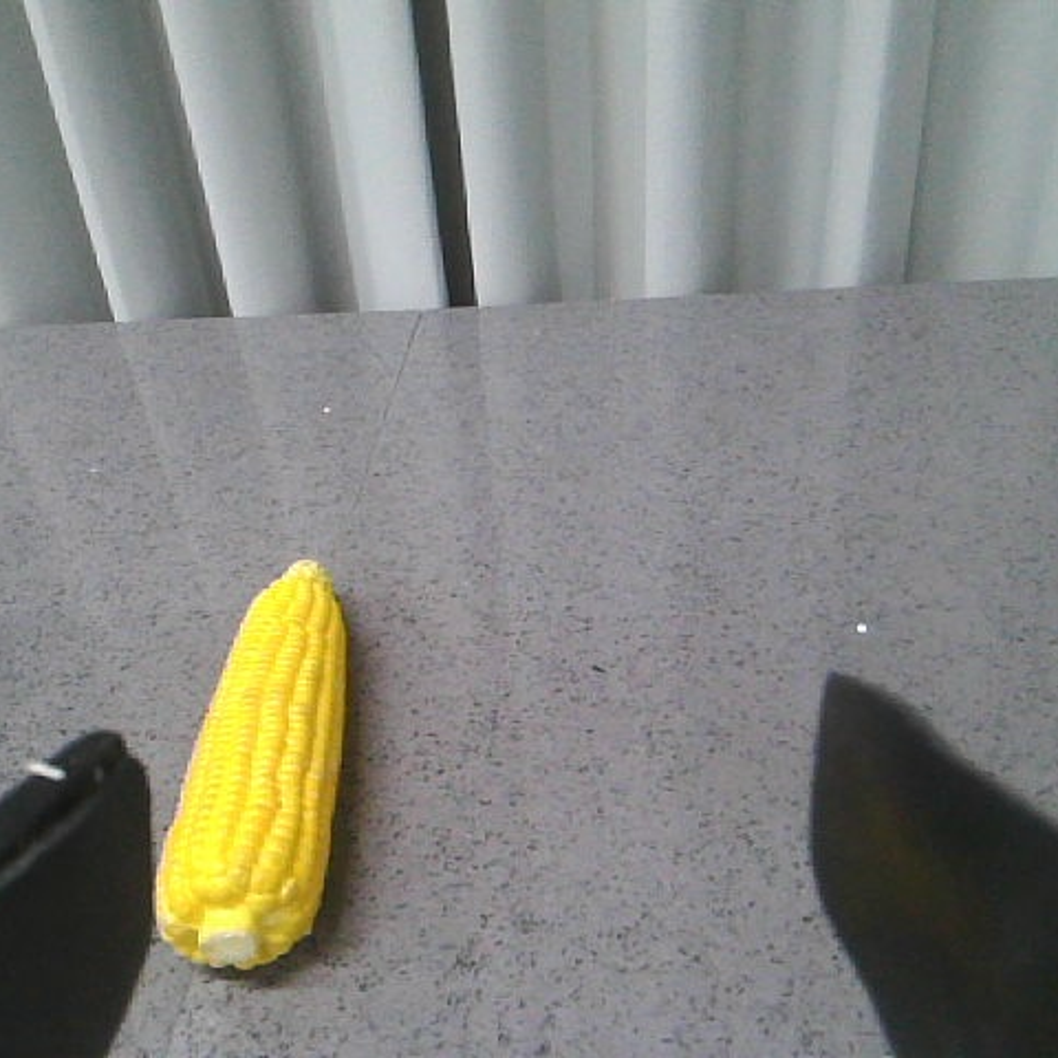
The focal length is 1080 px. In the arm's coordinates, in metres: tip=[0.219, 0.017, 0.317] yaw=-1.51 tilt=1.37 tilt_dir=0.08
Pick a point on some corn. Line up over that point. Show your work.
Corn: at (256, 761)
Going straight down, the gripper lands: below the image
Offset right in the image ≈ -0.089 m
Offset up in the image ≈ 0.165 m
Image right, in the arm's axes = (cos(yaw), sin(yaw)) = (cos(-1.51), sin(-1.51)) = (0.061, -0.998)
Image up, in the arm's axes = (-sin(yaw), cos(yaw)) = (0.998, 0.061)
Move = offset right × image right + offset up × image up = -0.089 × (0.061, -0.998) + 0.165 × (0.998, 0.061) = (0.159, 0.099) m
Target = tip + move = (0.219, 0.017) + (0.159, 0.099) = (0.378, 0.116) m
Distance to move = √(0.159² + 0.099²) = 0.187 m
Lined up before the move (within 0.02 m)? 0.187 ≥ 0.02, so no
